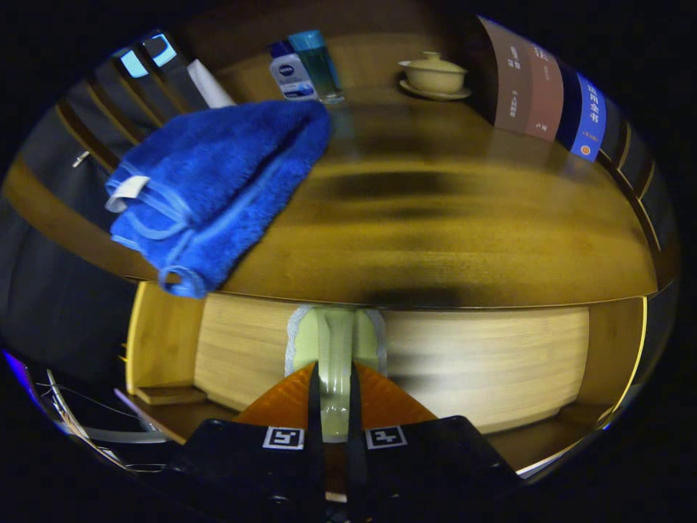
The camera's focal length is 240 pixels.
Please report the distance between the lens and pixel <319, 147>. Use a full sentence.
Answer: The z-distance from the camera to pixel <319, 147> is 169 mm.
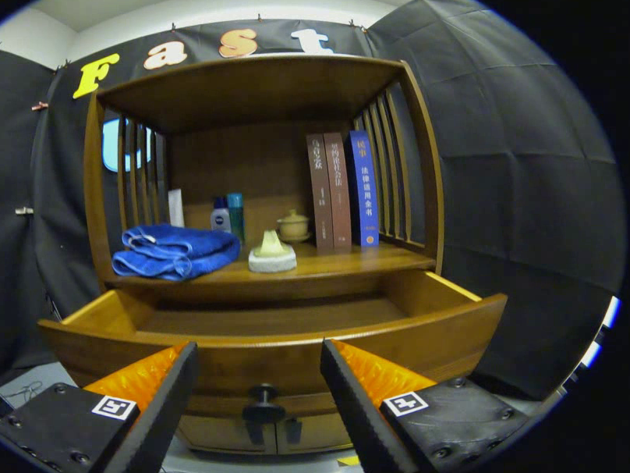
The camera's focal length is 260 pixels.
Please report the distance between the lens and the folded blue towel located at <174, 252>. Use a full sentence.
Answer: The z-distance from the camera to the folded blue towel located at <174, 252> is 339 mm.
